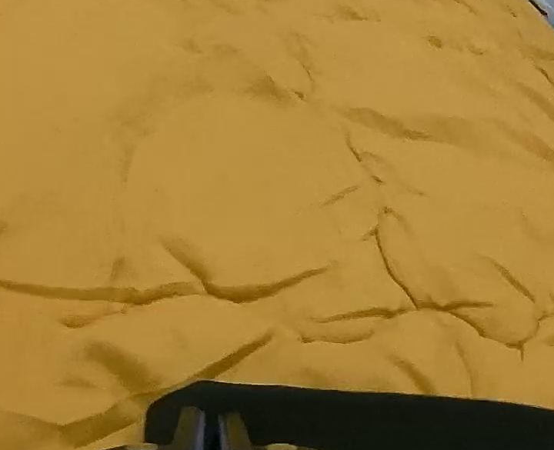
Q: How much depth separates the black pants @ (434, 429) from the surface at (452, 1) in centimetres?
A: 54.6
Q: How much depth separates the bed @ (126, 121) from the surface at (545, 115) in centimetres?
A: 25.2
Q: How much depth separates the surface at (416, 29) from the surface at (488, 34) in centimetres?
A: 13.9
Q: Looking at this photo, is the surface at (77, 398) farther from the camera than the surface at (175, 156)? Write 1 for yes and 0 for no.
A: 0
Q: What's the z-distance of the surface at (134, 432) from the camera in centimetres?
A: 15.6
